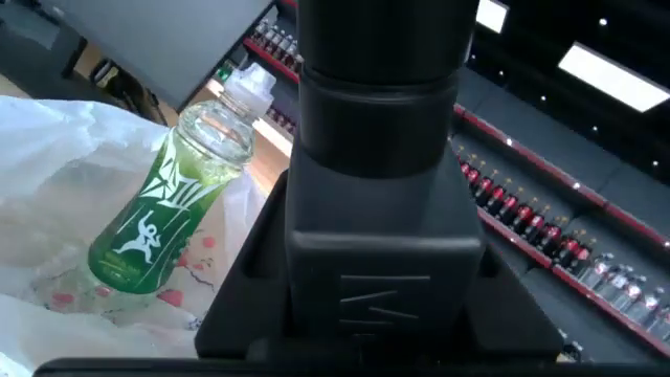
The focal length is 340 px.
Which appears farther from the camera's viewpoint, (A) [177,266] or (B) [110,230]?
(A) [177,266]

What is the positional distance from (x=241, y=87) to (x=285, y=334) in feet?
0.826

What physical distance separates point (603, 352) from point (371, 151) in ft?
7.363

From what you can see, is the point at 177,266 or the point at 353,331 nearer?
the point at 353,331

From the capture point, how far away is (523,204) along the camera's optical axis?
1.818m

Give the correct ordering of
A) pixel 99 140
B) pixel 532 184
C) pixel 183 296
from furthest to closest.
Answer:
1. pixel 532 184
2. pixel 183 296
3. pixel 99 140

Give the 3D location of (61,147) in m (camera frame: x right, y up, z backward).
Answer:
(-0.196, 0.030, -0.247)

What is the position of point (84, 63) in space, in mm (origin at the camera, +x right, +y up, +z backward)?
(-511, 257, -703)

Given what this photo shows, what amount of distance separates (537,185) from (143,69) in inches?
74.20

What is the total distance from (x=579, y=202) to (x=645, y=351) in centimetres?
73.7

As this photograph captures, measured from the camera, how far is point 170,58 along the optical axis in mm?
610

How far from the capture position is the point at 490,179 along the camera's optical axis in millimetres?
1871

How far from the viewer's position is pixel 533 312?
2.89 inches

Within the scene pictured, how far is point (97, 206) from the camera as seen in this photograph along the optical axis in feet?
1.001

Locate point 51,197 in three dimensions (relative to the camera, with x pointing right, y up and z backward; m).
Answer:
(-0.218, -0.007, -0.266)

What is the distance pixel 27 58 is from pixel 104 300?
24.69 inches

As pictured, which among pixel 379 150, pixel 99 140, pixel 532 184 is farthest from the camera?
pixel 532 184

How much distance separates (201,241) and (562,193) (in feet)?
6.299

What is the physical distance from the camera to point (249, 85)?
0.285 m

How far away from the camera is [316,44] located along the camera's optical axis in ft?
0.206

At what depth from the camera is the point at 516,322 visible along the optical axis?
0.235ft

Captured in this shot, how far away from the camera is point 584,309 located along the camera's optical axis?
5.657ft

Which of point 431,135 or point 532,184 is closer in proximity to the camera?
point 431,135
